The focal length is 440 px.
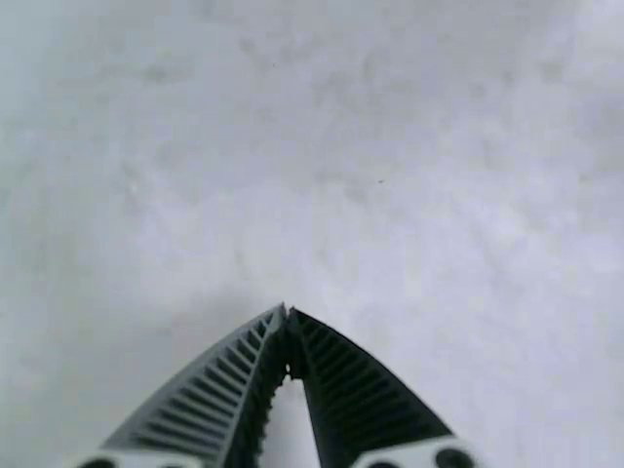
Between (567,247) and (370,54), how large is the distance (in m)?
0.087

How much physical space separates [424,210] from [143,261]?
9.1cm

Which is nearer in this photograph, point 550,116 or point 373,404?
point 373,404

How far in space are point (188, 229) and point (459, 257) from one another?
0.086 metres

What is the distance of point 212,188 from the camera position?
14.6 centimetres

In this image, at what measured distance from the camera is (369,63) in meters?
0.150

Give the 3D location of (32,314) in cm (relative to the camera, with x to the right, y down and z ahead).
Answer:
(-9.2, 2.6, 14.5)

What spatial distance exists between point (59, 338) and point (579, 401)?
0.515 ft

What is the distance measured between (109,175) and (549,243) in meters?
0.142

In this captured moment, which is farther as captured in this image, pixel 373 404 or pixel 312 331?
pixel 312 331

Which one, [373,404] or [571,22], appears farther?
[571,22]

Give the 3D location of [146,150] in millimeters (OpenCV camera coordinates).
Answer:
(-56, -29, 151)

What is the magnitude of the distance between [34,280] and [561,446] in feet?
0.548

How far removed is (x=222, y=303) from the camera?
13.7cm

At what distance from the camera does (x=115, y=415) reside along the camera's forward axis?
0.445 ft

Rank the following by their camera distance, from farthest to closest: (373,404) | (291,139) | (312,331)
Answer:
(291,139) > (312,331) > (373,404)

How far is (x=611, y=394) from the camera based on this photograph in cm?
11.8

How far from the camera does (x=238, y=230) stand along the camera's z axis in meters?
0.141

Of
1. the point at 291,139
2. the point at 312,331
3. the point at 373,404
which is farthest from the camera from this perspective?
the point at 291,139

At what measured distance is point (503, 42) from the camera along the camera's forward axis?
0.459 ft

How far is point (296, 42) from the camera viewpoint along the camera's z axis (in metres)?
0.156

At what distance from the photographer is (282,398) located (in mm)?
127

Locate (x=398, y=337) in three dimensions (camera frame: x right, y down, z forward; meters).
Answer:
(0.025, 0.030, 0.128)
